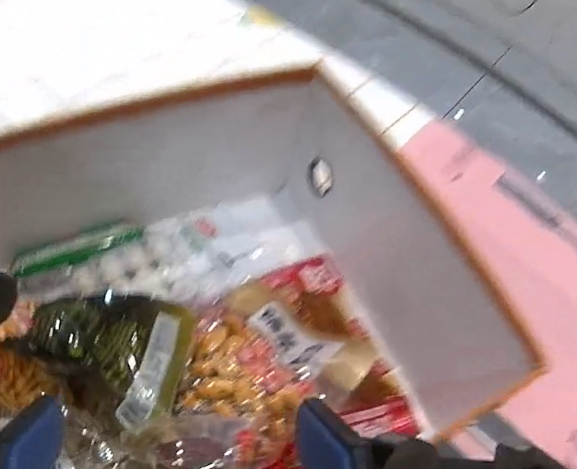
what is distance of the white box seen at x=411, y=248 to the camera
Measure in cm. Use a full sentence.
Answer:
Relative to the camera, the white box seen at x=411, y=248 sits at a depth of 30.8 centimeters.
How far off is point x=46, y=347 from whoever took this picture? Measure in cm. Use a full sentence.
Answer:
From the viewpoint of this photo, point x=46, y=347 is 24.9 centimeters away.
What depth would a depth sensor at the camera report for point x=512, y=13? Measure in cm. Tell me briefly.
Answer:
Point x=512, y=13 appears at a camera distance of 144.8 centimeters.
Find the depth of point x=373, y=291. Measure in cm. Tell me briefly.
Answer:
Looking through the camera, point x=373, y=291 is about 35.3 centimeters away.
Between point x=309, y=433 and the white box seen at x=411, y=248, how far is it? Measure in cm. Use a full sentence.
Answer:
Taking depth into account, the white box seen at x=411, y=248 and point x=309, y=433 are 20.4 centimeters apart.
